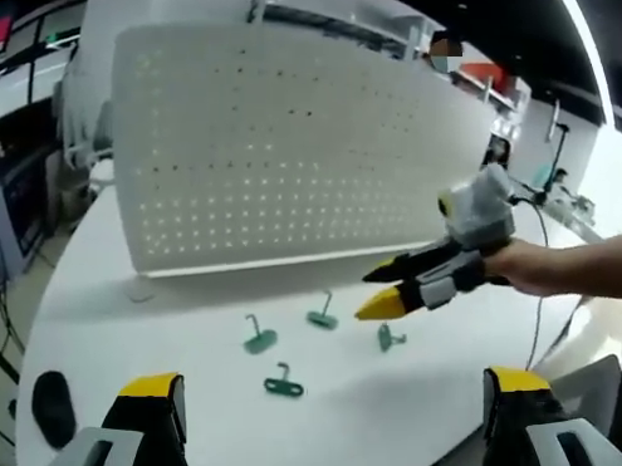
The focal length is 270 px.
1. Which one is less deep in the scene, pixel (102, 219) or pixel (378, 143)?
pixel (378, 143)
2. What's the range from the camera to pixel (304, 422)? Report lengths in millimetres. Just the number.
231
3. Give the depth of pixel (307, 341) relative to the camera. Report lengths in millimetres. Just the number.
333
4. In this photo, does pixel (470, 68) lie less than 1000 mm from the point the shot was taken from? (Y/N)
N.
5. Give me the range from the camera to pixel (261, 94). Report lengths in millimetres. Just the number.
311
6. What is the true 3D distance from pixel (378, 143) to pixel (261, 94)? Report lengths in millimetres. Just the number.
206
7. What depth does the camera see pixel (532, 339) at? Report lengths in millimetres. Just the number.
356
